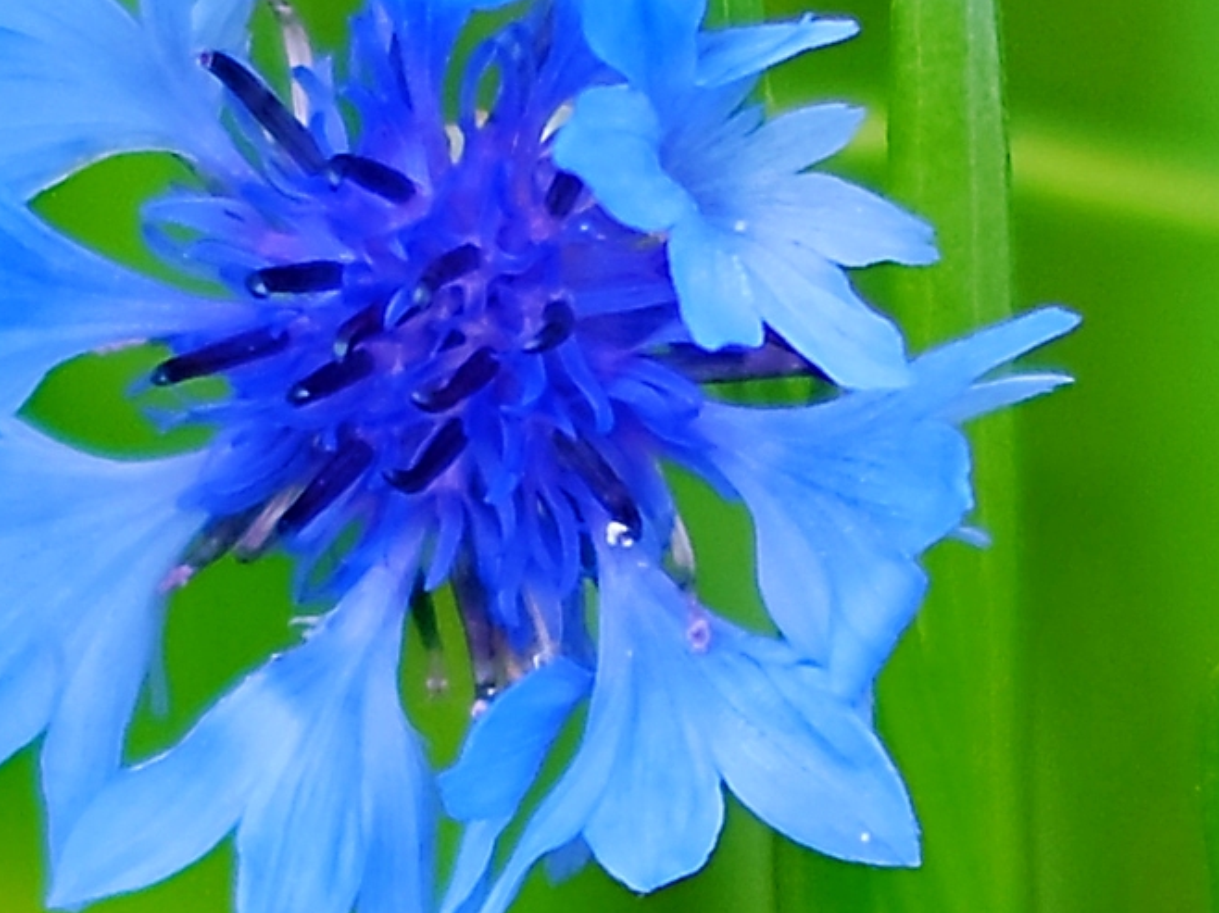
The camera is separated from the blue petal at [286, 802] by 0.12 metres.
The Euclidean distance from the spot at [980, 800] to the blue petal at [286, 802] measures 0.02 metres.
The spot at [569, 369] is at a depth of 0.12 metres.
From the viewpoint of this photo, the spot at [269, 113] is 0.12 metres away.
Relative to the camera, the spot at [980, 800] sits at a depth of 0.12 metres.
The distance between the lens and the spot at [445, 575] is 0.12 metres.
